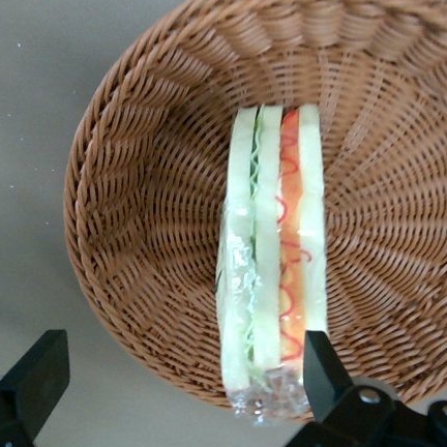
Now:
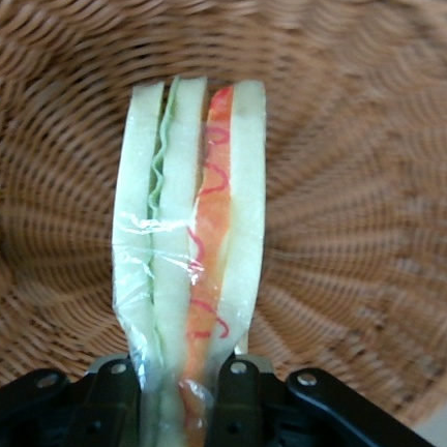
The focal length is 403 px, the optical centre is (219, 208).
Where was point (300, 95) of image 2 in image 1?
[391, 109]
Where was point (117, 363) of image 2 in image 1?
on the gripper
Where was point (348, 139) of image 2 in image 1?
[423, 144]
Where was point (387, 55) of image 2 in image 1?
out of view
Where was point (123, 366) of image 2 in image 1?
on the gripper
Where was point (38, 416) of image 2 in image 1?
on the gripper
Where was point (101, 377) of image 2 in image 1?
on the gripper
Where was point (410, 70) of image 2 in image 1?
out of view
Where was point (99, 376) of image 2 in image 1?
on the gripper
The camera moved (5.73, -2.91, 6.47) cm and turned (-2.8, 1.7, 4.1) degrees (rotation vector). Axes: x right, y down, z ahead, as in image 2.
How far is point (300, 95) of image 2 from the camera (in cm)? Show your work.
Match in image 1: (391, 109)
Lens distortion: small
Corrected for the turn = (391, 109) rotated by (2.8, -1.7, -4.1) degrees = (371, 77)
Disparity in x = 371 − 300 = 71 px
Pixels from centre = 371 − 219 = 152 px
Depth = (focal length × move right − pixels from centre × move ahead) / disparity = (403 × 5.73 − 152 × 6.47) / 71 = (2309.19 − 983.44) / 71 = 1325.75 / 71 = 18.7 cm
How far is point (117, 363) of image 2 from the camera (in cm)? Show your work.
Match in image 1: it moves with the camera, so can't triangulate
Depth by eye ≈ 11.9 cm
